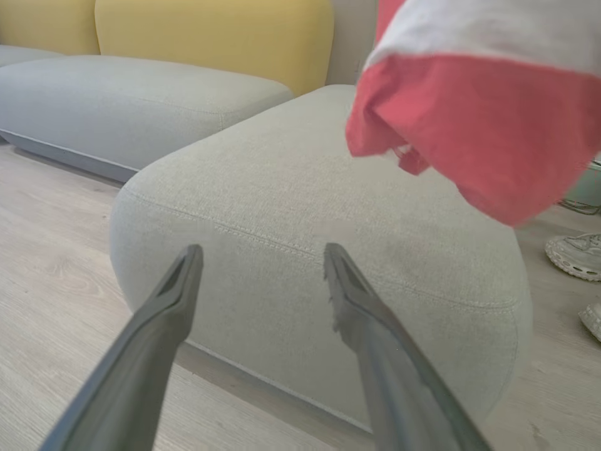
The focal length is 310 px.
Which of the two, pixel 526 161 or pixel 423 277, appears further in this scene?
pixel 423 277

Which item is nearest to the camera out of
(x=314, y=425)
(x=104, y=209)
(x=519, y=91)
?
(x=519, y=91)

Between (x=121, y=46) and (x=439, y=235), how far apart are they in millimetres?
1751

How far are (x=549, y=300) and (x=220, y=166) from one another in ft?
3.066

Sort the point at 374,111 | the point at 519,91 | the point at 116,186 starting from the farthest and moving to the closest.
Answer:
the point at 116,186 > the point at 374,111 > the point at 519,91

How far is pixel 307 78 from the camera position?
1.229 metres

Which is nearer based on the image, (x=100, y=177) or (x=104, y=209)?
(x=104, y=209)

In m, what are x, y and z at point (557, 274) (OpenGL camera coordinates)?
(0.770, -0.146, -0.971)

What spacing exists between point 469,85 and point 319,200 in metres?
0.249

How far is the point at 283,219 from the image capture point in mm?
378

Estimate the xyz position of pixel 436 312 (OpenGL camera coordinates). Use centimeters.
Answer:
(13.6, -8.8, -32.3)

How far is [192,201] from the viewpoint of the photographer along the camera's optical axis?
40.6 cm

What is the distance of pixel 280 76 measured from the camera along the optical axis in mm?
1229

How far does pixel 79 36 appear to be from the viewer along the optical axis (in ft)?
4.696

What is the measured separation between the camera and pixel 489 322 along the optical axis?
1.052ft

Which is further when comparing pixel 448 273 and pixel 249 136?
pixel 249 136

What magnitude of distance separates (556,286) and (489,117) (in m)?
1.007

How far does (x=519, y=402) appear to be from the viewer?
602mm

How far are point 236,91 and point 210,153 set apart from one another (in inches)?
20.99

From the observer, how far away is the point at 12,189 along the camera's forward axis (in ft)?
3.172

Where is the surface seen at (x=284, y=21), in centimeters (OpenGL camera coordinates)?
(-6.3, 78.3, -113.7)

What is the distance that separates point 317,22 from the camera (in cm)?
113.5

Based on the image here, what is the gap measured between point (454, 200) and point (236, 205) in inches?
11.55
